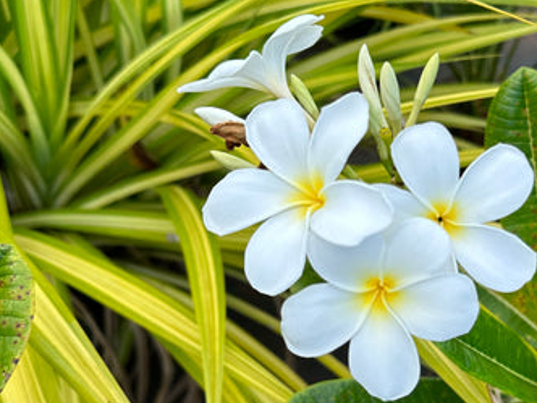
I'm wondering whether the white flower petal at pixel (245, 199) is less wide than 40 millimetres.
Yes
how big is the white plumeria flower at pixel (296, 190) lengthwise
79 millimetres
distance from camera to the plumeria flower cluster at pixel (361, 222)?
361 millimetres
Along the viewing direction, how far away is the white flower petal at pixel (245, 199)?
391 millimetres
What's the minimum gripper opening that fits around the unopened flower bud at pixel (424, 88)?
6 millimetres
